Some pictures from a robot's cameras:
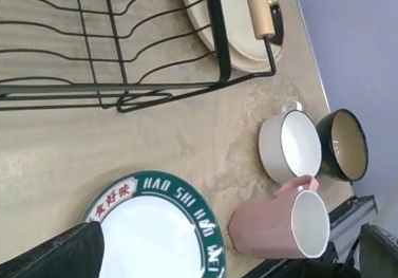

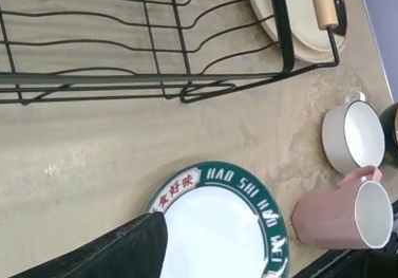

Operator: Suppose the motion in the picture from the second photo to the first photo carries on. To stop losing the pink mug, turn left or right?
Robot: left
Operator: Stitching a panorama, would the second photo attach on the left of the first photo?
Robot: yes
